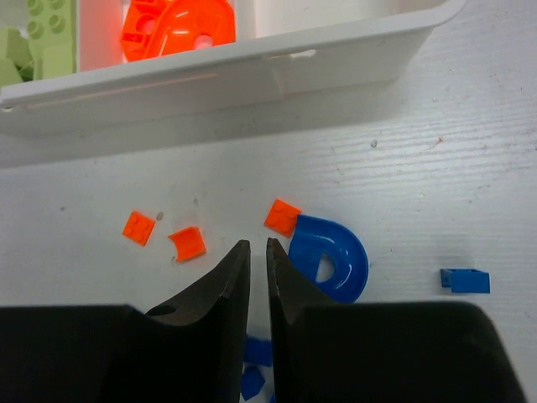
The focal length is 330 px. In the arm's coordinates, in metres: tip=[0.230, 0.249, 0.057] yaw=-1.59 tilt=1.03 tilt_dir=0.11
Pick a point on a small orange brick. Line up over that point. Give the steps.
Small orange brick: pixel (280, 220)
Spot straight below the gripper: (275, 247)
Offset right in the picture: about 0.004 m
Offset up in the picture: about 0.014 m
Picture right, in the arm's axes = (cos(yaw), sin(yaw)) = (cos(-1.59), sin(-1.59)) = (-0.019, -1.000)
Picture up, in the arm's axes = (-sin(yaw), cos(yaw)) = (1.000, -0.019)
Move = offset right * picture right + offset up * picture up = 0.004 * (-0.019, -1.000) + 0.014 * (1.000, -0.019) = (0.014, -0.004) m
New position = tip + move = (0.230, 0.249) + (0.014, -0.004) = (0.244, 0.245) m
Distance to move = sqrt(0.014^2 + (-0.004)^2) = 0.015 m
Lined up to begin with (within 0.02 m)? 0.015 < 0.02, so yes
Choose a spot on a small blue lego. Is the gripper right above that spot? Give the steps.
Small blue lego: pixel (463, 280)
Spot straight below the gripper: (275, 247)
Offset right in the picture: about 0.090 m
Offset up in the picture: about -0.017 m
Picture right, in the arm's axes = (cos(yaw), sin(yaw)) = (cos(-1.59), sin(-1.59)) = (-0.019, -1.000)
Picture up, in the arm's axes = (-sin(yaw), cos(yaw)) = (1.000, -0.019)
Move = offset right * picture right + offset up * picture up = 0.090 * (-0.019, -1.000) + (-0.017) * (1.000, -0.019) = (-0.019, -0.090) m
New position = tip + move = (0.230, 0.249) + (-0.019, -0.090) = (0.211, 0.159) m
Distance to move = sqrt((-0.019)^2 + (-0.090)^2) = 0.092 m
Lined up (within 0.02 m)? 0.092 >= 0.02, so no
